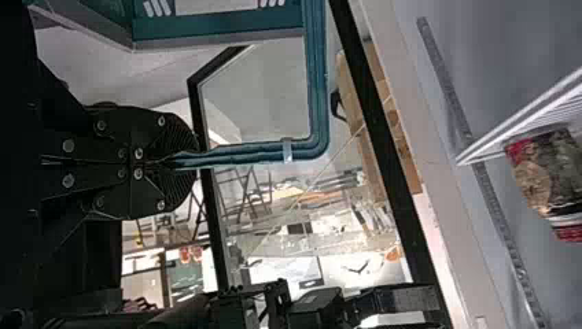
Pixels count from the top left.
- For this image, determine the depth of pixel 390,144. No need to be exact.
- 0.56 m.
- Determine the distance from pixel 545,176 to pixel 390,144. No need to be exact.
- 0.25 m.
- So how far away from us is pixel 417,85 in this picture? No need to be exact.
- 0.56 m.
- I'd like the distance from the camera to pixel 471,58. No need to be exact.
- 0.54 m.
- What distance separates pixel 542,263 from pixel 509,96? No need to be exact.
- 0.27 m.
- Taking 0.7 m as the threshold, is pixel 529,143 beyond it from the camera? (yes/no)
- No.
